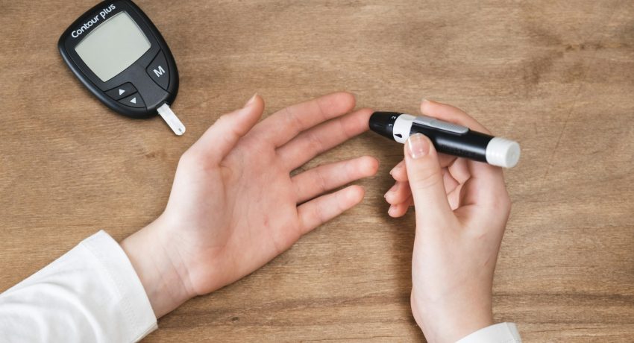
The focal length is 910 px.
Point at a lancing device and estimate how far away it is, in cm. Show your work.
Pixel: (447, 137)
Endpoints: (370, 118), (519, 156)
Apparent size = √((519 - 370)² + (156 - 118)²) = 154 px
Physical size ≈ 9.6 cm
Distance = focal length × physical size / apparent size = 910 × 9.6 / 154 = 56.7 cm
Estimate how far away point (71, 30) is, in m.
0.639
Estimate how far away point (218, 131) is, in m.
0.574
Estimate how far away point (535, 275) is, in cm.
63.2
